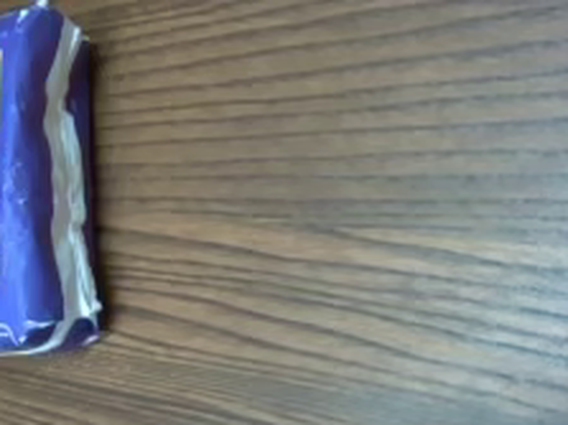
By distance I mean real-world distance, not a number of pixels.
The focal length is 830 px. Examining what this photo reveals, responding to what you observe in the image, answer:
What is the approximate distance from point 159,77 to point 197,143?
3.5 cm

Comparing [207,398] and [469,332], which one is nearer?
[469,332]

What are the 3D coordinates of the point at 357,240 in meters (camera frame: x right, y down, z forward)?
(0.025, 0.010, 0.302)

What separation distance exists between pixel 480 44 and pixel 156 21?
0.130 m

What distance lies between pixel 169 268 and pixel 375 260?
3.22 inches

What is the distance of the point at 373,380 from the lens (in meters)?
0.291

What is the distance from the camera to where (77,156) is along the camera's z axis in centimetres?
32.3

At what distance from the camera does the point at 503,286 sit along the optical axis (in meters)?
0.282

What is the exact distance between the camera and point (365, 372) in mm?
292

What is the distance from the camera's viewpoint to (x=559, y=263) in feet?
0.912

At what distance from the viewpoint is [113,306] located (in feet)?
1.087

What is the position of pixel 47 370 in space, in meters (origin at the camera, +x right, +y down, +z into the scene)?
(-0.101, 0.067, 0.338)

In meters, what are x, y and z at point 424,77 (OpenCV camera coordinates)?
(0.047, -0.046, 0.304)

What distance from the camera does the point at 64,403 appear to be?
1.090 feet

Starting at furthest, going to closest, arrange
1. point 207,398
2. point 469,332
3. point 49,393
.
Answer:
point 49,393
point 207,398
point 469,332

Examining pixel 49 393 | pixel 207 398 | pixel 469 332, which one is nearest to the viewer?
pixel 469 332

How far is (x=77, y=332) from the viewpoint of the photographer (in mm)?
313

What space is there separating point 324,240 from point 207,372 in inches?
2.65

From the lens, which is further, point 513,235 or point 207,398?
point 207,398

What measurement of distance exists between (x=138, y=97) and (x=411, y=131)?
0.114m

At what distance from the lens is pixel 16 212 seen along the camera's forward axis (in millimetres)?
288

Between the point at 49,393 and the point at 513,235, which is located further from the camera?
the point at 49,393
